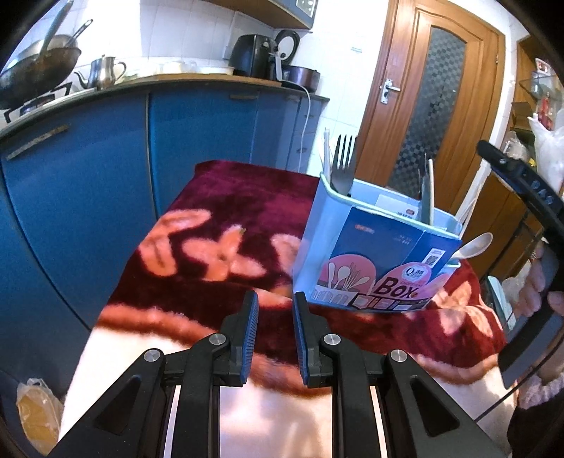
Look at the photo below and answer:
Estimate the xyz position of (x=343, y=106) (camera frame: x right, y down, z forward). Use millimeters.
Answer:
(443, -909, 1215)

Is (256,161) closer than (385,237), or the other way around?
(385,237)

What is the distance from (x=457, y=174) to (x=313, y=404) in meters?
1.564

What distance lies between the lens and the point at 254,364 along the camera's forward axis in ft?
0.509

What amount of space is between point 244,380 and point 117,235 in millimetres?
585

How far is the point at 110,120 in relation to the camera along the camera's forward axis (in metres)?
0.310

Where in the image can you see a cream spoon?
[473,244]

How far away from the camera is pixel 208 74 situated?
0.450 m

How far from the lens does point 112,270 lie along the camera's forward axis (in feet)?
1.633

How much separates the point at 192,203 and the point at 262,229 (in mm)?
117

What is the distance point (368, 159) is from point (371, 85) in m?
0.517

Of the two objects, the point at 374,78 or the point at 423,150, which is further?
the point at 423,150

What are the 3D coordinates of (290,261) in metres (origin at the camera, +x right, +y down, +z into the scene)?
(0.016, 0.025, 0.263)

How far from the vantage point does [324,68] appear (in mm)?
1112

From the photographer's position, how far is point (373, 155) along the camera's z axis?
1.274 meters

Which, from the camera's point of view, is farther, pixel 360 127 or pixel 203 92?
pixel 360 127

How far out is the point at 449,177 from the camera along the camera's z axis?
3.474 feet

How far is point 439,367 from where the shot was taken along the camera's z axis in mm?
161
